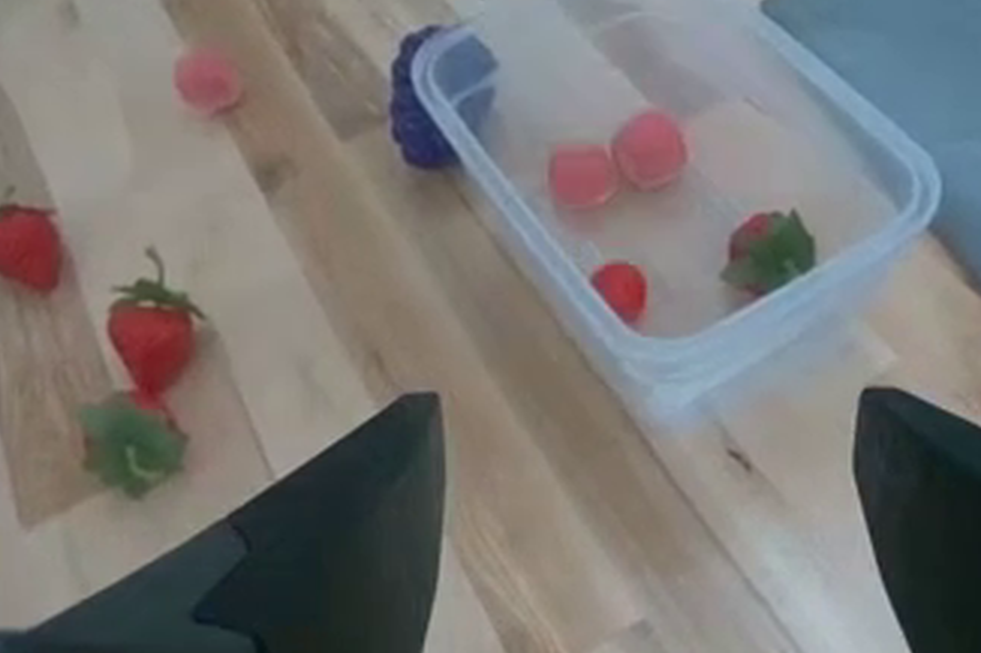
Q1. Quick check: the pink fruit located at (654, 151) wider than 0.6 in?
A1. yes

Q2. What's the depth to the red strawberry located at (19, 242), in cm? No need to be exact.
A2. Depth: 41 cm.

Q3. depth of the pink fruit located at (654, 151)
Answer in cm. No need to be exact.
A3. It's 41 cm away.

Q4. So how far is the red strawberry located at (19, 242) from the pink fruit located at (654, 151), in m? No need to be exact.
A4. Straight line: 0.27 m.

